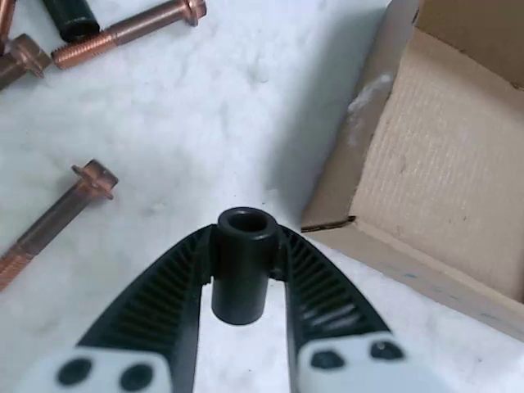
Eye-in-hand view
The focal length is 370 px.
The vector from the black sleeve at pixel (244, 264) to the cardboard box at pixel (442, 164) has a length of 13.6 cm.
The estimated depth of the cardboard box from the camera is 19.9 cm.
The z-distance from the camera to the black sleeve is 11.6 cm.
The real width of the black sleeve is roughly 2.0 cm.
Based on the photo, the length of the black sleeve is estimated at 4.1 cm.
